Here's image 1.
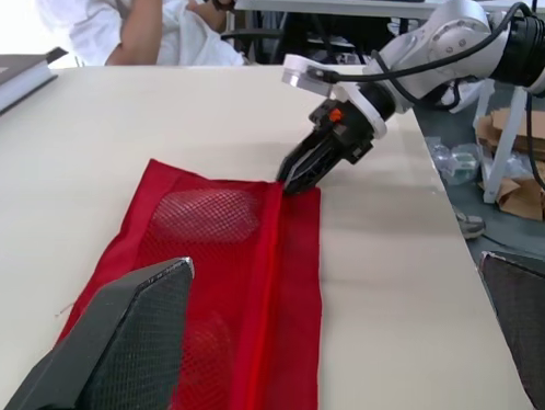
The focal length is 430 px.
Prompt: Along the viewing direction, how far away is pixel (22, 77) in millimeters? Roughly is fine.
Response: 670

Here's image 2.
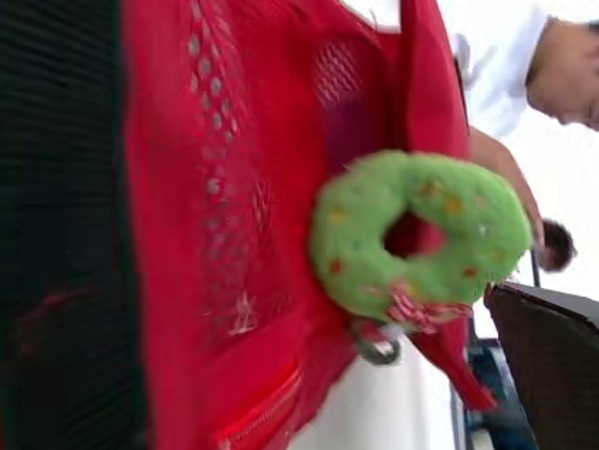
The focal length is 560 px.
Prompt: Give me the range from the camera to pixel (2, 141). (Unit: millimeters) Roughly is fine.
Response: 53

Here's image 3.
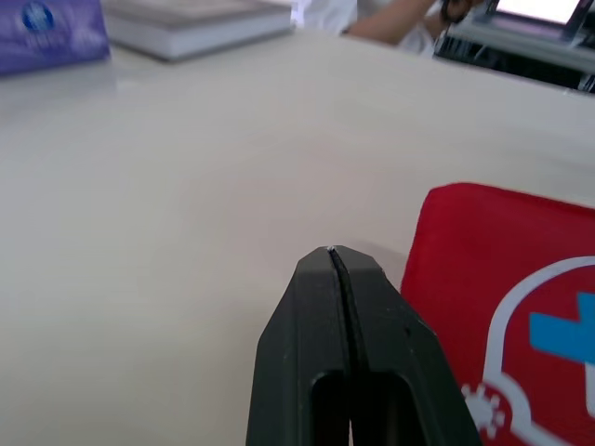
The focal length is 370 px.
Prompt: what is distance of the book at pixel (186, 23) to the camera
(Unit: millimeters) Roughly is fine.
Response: 389

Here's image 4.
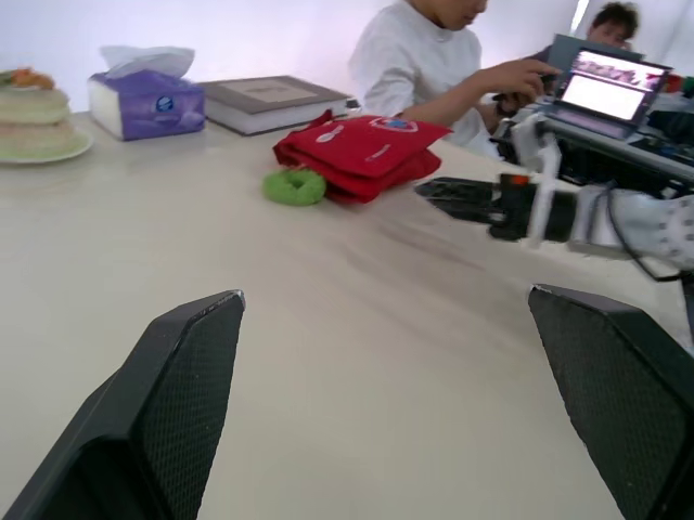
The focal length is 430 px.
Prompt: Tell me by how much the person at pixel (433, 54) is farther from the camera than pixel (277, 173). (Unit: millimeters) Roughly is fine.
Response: 573

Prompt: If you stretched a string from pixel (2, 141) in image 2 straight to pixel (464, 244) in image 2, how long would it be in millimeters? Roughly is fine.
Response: 164

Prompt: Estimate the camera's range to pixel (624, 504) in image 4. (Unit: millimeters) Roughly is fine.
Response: 71

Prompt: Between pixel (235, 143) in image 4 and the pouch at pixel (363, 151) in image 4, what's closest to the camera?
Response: pouch at pixel (363, 151) in image 4

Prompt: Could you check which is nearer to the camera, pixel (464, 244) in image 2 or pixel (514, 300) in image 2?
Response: pixel (514, 300) in image 2

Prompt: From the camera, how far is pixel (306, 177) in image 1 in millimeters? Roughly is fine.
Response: 401

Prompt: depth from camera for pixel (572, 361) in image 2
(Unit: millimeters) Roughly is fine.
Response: 77

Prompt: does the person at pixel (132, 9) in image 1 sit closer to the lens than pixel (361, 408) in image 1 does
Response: no

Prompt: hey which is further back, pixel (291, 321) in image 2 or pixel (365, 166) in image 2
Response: pixel (365, 166) in image 2

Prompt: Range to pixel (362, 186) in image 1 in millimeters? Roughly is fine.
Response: 433

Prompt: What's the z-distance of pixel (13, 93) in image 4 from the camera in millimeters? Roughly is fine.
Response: 419

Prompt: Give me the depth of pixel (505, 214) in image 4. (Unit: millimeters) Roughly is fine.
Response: 390

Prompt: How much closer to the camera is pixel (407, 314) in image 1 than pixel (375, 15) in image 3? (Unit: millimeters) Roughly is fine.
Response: 473

